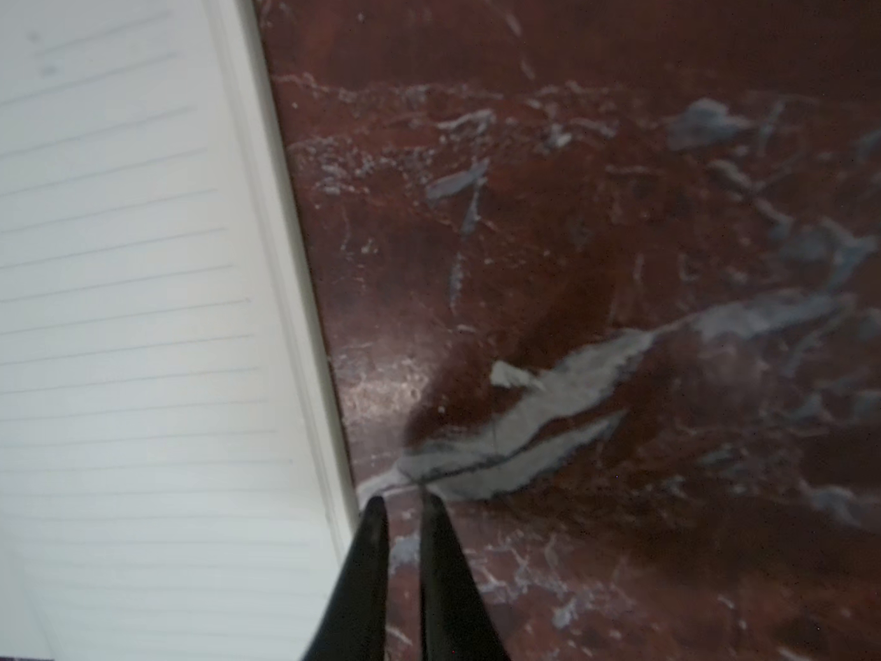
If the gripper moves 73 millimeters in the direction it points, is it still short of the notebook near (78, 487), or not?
No.
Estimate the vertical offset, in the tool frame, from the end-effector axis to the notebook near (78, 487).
32 millimeters down.
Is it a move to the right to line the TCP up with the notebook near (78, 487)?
No.
